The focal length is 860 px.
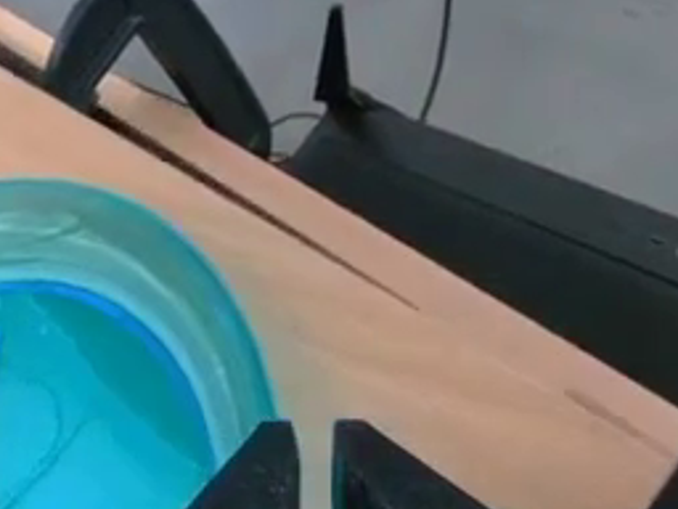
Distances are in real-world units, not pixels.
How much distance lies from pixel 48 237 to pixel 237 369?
0.06 m

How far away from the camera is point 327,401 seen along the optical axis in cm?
15.1

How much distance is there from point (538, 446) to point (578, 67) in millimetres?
1326

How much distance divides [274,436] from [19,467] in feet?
0.31

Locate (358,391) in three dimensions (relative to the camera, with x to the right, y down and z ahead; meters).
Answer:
(0.003, 0.024, 0.150)

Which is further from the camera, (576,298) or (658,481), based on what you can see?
(576,298)

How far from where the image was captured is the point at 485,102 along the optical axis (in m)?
1.40

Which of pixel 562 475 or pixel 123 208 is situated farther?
pixel 123 208

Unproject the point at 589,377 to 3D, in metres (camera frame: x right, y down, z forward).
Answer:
(0.080, 0.040, 0.286)

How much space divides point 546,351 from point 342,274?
157mm

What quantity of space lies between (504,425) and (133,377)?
7.3cm

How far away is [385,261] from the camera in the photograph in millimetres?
339

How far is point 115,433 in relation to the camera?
167 millimetres

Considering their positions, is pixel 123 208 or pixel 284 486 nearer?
pixel 284 486

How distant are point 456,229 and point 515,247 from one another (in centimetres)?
5.4

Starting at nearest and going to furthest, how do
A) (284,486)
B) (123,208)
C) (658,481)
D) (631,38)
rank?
1. (284,486)
2. (658,481)
3. (123,208)
4. (631,38)

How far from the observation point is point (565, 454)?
5.28 inches

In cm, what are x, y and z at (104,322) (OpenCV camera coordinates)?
(-4.8, 1.4, 17.2)

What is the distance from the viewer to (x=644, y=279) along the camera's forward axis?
692 millimetres

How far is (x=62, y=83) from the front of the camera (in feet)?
1.23

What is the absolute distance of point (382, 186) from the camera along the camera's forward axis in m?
0.81

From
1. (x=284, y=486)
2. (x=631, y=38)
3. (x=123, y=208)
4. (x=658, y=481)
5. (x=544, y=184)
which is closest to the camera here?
(x=284, y=486)

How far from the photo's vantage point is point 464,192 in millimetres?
783
